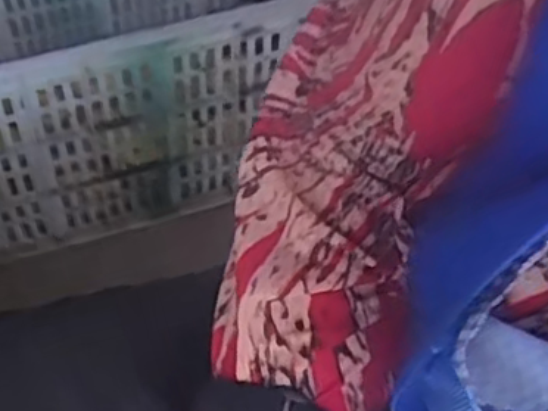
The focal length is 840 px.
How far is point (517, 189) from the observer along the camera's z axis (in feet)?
0.761

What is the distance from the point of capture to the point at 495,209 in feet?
0.779

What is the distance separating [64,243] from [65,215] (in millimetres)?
40

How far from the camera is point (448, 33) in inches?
10.57

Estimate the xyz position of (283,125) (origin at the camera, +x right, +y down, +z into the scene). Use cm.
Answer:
(0.3, -3.0, 33.1)

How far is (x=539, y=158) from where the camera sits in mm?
228

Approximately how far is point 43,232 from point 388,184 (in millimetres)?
739

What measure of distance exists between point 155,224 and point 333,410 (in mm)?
720

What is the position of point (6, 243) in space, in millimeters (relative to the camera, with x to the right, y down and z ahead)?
(-312, 44, 956)

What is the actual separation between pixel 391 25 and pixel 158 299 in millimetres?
185

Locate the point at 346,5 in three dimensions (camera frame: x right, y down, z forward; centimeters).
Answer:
(2.5, -7.1, 31.5)

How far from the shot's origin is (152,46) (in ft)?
2.659

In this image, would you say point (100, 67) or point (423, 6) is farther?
point (100, 67)

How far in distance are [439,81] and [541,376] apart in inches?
4.30

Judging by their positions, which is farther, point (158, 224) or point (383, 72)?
point (158, 224)

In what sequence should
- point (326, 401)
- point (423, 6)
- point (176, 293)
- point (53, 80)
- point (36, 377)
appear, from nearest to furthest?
point (423, 6), point (326, 401), point (36, 377), point (176, 293), point (53, 80)

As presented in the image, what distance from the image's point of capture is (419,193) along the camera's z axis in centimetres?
31.7

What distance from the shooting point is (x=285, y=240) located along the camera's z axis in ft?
1.064

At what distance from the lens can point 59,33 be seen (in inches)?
47.05

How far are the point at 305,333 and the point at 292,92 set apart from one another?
0.093m

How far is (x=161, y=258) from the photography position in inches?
40.62

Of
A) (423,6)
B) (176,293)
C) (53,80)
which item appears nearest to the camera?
(423,6)
